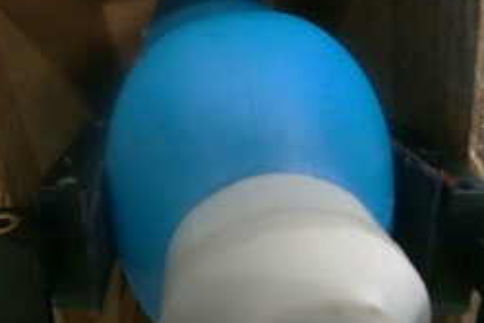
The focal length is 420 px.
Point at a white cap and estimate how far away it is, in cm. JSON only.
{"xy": [289, 273], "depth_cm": 5.0}
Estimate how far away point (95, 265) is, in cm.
7.5
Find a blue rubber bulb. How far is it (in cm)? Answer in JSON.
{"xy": [246, 101], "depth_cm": 7.3}
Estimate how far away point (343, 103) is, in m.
0.078
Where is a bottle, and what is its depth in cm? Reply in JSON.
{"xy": [264, 262], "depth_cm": 5.1}
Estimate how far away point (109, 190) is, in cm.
8.2
